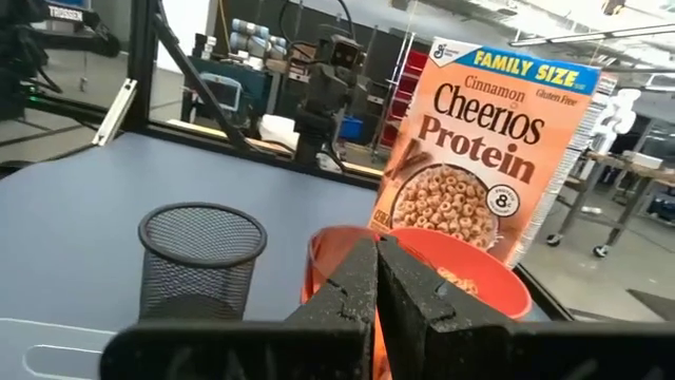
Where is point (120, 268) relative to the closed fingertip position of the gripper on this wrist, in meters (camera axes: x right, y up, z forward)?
(-0.221, -0.055, 0.214)

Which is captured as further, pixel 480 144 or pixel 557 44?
pixel 557 44

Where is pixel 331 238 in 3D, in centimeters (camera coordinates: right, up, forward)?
(-0.6, -3.4, 25.2)

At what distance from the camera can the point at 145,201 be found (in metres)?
0.452

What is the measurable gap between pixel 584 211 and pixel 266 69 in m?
3.295

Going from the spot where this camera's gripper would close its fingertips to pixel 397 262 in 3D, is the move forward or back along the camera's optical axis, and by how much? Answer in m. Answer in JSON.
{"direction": "back", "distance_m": 0.025}

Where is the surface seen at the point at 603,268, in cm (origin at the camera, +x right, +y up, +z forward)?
(246.9, -71.7, 313.4)

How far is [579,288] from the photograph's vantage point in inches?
102.24

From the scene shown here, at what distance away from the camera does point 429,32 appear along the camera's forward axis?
4494 millimetres

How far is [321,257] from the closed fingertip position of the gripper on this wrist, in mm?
135

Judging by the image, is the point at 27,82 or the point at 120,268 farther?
the point at 27,82

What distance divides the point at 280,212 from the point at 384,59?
3.965 m

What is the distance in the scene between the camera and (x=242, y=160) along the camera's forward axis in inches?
27.72

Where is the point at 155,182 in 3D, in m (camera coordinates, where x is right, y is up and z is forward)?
(-0.279, 0.015, 0.513)

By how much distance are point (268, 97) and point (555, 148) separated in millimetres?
2507

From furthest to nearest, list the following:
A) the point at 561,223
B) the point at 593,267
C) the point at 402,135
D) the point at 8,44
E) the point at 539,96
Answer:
the point at 561,223 > the point at 593,267 > the point at 8,44 > the point at 402,135 > the point at 539,96

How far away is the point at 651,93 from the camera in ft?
14.539

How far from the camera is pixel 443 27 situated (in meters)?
4.507

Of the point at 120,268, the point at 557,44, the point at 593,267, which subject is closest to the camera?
the point at 120,268

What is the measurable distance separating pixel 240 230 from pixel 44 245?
20.4 cm

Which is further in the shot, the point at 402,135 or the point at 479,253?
the point at 402,135

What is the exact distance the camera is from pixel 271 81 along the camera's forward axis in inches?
103.75

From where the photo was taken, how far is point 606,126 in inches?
118.18

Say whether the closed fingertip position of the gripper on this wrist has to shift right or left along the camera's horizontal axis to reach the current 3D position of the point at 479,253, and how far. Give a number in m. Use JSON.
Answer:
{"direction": "right", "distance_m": 0.147}

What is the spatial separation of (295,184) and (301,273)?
11.49 inches

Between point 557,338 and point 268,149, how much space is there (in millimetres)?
768

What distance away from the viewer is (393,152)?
52.0 cm
